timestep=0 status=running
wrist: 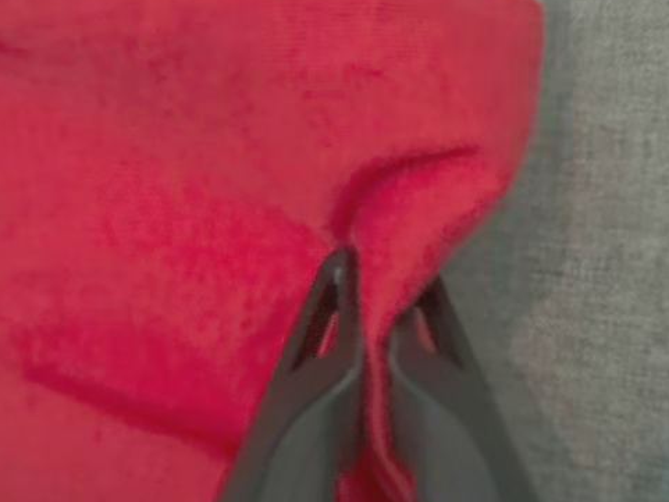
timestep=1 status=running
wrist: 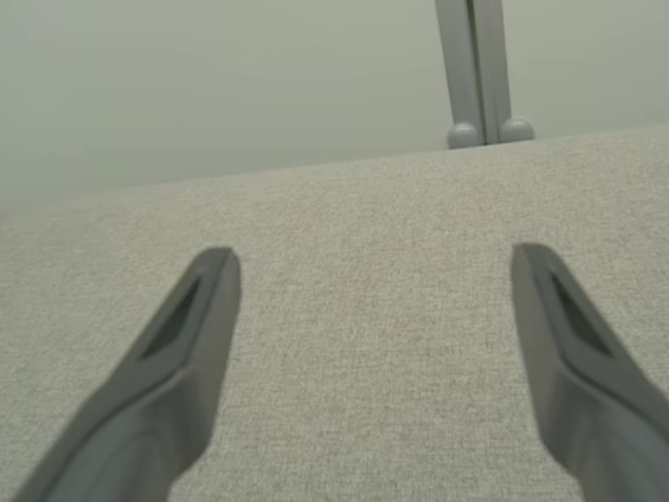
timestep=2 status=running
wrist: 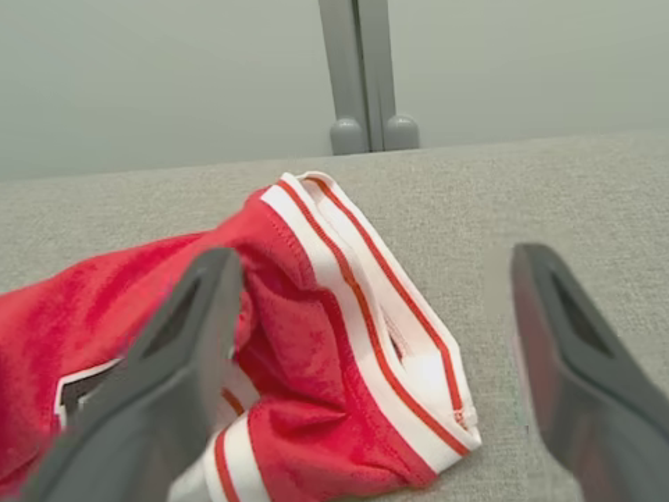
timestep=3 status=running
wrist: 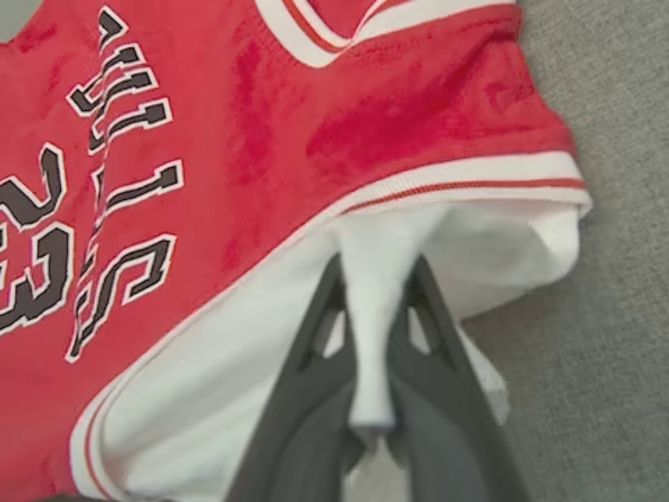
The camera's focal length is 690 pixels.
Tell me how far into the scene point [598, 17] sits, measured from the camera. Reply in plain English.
Looking through the camera, point [598, 17] is about 0.185 m away.
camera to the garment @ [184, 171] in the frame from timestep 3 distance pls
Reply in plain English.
In camera coordinates, the garment @ [184, 171] in the frame from timestep 3 has a depth of 0.251 m.
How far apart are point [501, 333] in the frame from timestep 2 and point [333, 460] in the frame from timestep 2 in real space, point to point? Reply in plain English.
The segment joining point [501, 333] in the frame from timestep 2 and point [333, 460] in the frame from timestep 2 has a length of 0.105 m.
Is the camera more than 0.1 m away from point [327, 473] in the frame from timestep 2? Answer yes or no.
Yes
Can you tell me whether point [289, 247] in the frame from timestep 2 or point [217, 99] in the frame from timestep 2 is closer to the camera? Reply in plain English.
Of point [289, 247] in the frame from timestep 2 and point [217, 99] in the frame from timestep 2, the lower depth value goes to point [289, 247] in the frame from timestep 2.
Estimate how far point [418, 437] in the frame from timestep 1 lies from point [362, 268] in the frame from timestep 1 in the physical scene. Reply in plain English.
The vector from point [362, 268] in the frame from timestep 1 to point [418, 437] in the frame from timestep 1 has a length of 0.129 m.
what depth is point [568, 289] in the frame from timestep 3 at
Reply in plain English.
The image puts point [568, 289] in the frame from timestep 3 at a depth of 0.175 m.
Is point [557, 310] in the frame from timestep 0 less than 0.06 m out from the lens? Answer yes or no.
No
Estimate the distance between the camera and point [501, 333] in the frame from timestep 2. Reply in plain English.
Looking through the camera, point [501, 333] in the frame from timestep 2 is about 0.305 m away.
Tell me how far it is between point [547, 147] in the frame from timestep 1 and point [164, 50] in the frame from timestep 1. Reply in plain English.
The distance of point [547, 147] in the frame from timestep 1 from point [164, 50] in the frame from timestep 1 is about 0.576 m.
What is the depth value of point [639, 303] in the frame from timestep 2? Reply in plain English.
The depth of point [639, 303] in the frame from timestep 2 is 0.310 m.
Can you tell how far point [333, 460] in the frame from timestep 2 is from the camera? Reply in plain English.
Point [333, 460] in the frame from timestep 2 has a depth from the camera of 0.241 m.
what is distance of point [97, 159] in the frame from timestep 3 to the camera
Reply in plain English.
From the lens, point [97, 159] in the frame from timestep 3 is about 0.297 m away.
